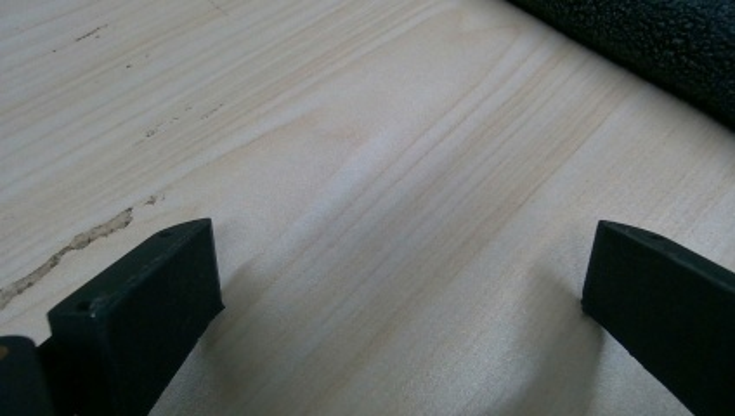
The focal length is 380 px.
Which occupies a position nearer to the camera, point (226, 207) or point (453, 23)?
point (226, 207)

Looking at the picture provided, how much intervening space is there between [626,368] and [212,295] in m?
0.100

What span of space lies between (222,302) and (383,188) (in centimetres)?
5.4

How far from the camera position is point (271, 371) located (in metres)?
0.090

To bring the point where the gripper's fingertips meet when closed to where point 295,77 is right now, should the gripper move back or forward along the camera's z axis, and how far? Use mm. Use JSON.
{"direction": "forward", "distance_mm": 19}

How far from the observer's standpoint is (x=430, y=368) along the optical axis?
91mm

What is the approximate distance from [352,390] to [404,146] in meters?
0.072

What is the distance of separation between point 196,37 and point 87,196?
0.234 feet

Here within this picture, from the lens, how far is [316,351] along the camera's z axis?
0.092 m

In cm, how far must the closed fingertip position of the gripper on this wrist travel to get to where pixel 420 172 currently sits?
2.0

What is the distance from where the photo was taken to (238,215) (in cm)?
10.9

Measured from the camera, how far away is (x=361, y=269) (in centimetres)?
10.2

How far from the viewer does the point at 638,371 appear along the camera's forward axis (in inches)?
3.56

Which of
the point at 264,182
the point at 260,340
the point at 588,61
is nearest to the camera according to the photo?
the point at 260,340

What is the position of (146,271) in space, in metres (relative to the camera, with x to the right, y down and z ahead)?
(-0.038, 0.011, 0.064)

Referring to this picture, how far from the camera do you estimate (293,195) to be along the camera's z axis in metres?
0.112

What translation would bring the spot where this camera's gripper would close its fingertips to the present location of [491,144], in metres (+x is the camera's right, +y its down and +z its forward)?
(0.030, -0.028, 0.007)

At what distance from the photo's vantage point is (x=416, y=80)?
0.132 meters

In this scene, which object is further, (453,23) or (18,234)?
(453,23)

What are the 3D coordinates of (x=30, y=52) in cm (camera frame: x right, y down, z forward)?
(-12.5, -5.8, 13.8)

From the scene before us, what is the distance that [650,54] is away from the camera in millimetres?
125

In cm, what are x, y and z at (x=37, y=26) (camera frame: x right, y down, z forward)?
(-12.8, -7.0, 14.5)

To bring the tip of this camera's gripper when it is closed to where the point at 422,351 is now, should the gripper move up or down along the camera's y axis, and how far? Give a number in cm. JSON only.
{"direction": "down", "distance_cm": 2.8}

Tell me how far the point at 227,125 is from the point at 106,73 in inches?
2.10

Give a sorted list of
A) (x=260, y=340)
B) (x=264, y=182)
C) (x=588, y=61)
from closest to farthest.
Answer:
(x=260, y=340), (x=264, y=182), (x=588, y=61)

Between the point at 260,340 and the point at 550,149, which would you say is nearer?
the point at 260,340

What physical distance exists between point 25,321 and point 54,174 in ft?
0.148
